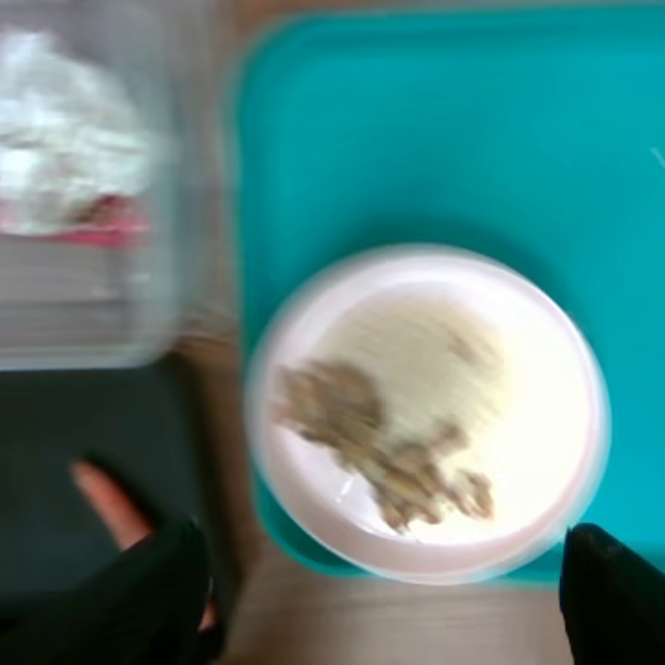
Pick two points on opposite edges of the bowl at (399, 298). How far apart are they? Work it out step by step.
Real span ≈ 18.7 cm
Opposite edges: (310, 533), (548, 295)
Apparent span = √((548 - 310)² + (533 - 295)²) = 337 px
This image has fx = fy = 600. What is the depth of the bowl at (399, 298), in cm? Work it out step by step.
Depth = focal length × real span / apparent span = 600 × 18.7 / 337 = 33.3 cm
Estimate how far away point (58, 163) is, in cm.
28.6
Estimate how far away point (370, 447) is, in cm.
33.2
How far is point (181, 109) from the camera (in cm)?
31.3
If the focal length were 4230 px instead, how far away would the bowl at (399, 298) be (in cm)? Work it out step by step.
Depth = focal length × real span / apparent span = 4230 × 18.7 / 337 = 234.7 cm
